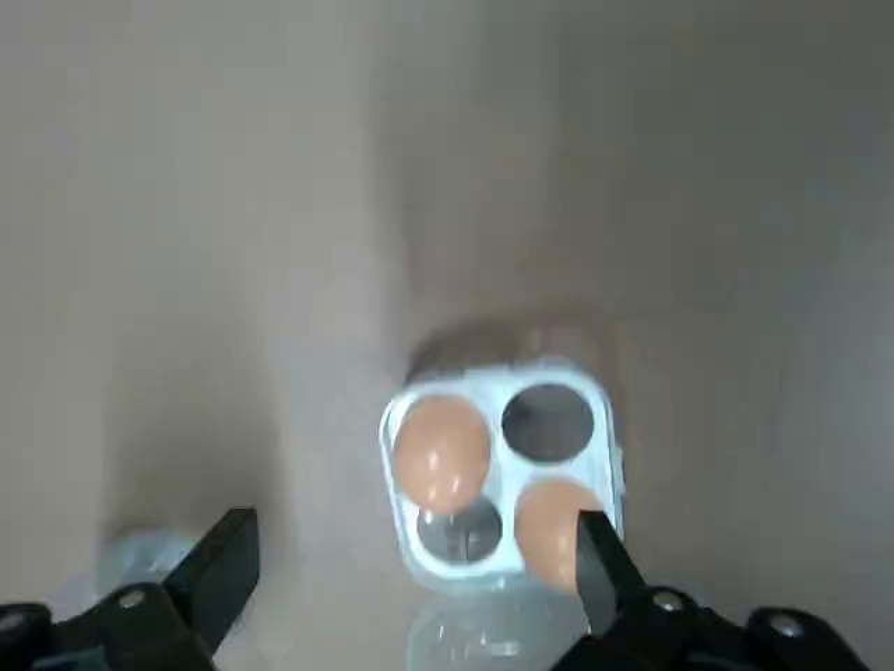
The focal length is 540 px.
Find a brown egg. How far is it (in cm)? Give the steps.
Position in the image: (442, 446)
Edges: (426, 510), (458, 397)
Size in the image = √((458 − 426)² + (510 − 397)²) = 117 px
Real size ≈ 5.0 cm
Distance = focal length × real size / size in the image = 540 × 5.0 / 117 = 23.1 cm
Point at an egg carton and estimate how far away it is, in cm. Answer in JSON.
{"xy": [464, 551], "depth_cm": 26.1}
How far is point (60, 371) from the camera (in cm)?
28.7
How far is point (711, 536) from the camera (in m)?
0.28
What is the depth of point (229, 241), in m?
0.27
